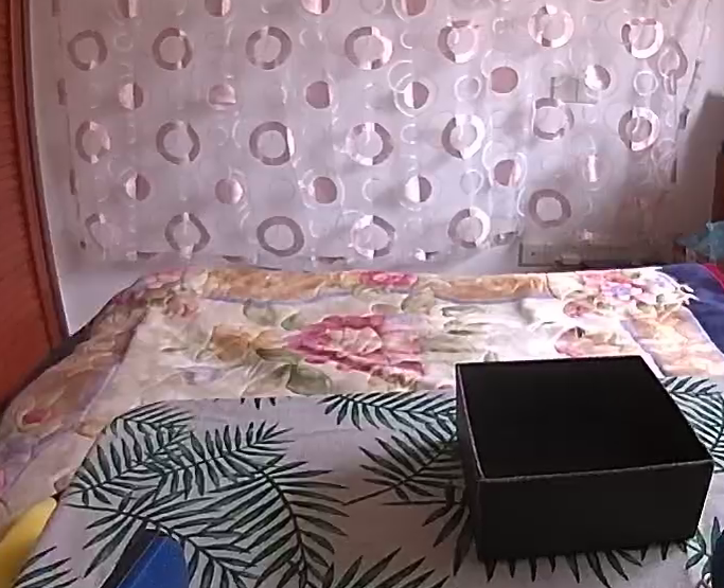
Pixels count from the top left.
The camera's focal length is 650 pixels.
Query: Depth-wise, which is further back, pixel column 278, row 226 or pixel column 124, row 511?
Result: Pixel column 278, row 226
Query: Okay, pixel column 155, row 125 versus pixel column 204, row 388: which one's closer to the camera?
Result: Pixel column 204, row 388
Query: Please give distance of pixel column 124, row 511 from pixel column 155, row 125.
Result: Around 1.98 meters
